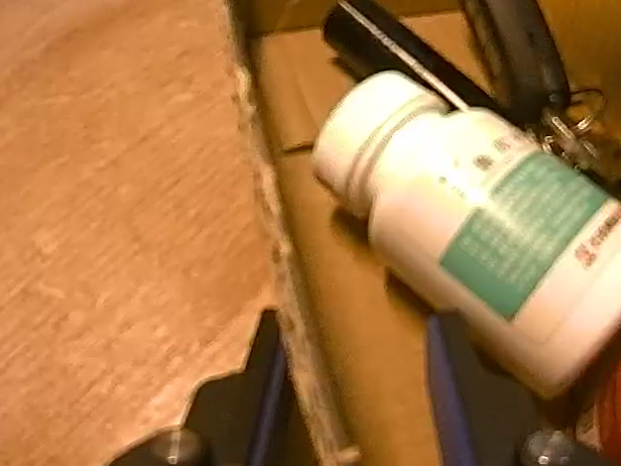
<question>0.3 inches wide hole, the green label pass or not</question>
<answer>Nope.</answer>
